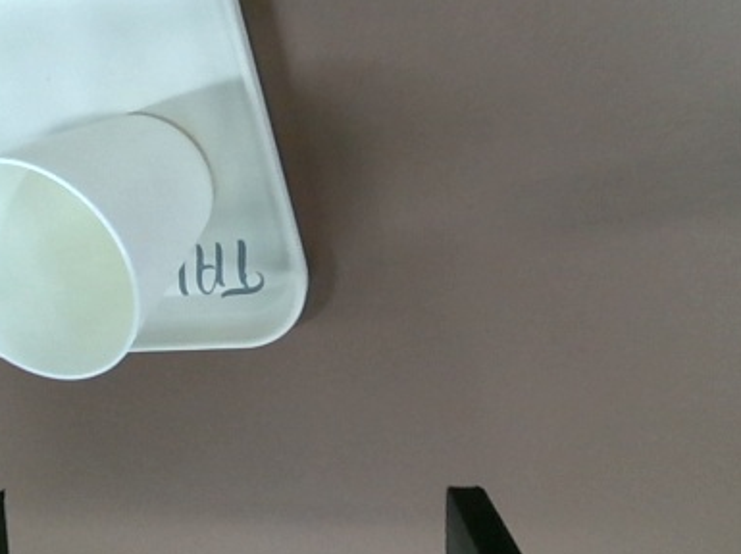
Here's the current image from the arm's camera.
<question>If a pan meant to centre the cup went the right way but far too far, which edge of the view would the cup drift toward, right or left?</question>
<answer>Right</answer>
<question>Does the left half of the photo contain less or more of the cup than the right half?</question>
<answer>More</answer>
